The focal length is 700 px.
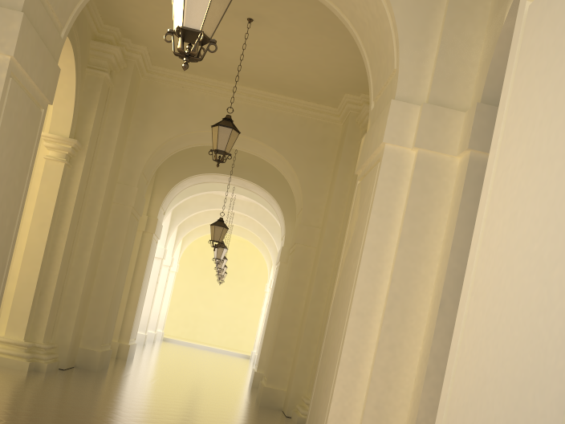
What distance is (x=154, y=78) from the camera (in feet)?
50.7

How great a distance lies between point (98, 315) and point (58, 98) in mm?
4551

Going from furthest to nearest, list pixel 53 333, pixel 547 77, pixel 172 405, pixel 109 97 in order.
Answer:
pixel 109 97, pixel 53 333, pixel 172 405, pixel 547 77

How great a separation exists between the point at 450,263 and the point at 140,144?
10236 millimetres

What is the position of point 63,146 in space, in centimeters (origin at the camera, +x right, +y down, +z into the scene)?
(-399, -118, 1292)

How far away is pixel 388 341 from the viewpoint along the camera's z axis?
6461 mm

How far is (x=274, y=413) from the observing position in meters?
13.8

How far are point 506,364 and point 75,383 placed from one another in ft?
34.2

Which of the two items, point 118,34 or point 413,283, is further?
point 118,34

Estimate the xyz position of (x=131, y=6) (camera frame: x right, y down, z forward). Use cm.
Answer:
(-263, -354, 1264)

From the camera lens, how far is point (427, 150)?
6.76 meters

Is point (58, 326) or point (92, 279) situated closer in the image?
point (58, 326)

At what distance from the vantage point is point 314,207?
15.4m

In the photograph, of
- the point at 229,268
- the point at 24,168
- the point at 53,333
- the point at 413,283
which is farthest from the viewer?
the point at 229,268

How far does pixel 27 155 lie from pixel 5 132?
797mm

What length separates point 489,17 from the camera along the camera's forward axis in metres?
6.99

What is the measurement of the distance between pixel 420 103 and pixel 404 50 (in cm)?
53

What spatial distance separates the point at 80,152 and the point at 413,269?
8.60 metres

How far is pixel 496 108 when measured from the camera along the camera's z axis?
6.52m

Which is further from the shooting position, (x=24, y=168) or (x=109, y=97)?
(x=109, y=97)

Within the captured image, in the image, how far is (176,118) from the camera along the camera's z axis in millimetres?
15433

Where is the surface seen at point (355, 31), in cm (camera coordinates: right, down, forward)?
(83, -205, 838)

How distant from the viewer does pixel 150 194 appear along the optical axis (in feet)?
64.1
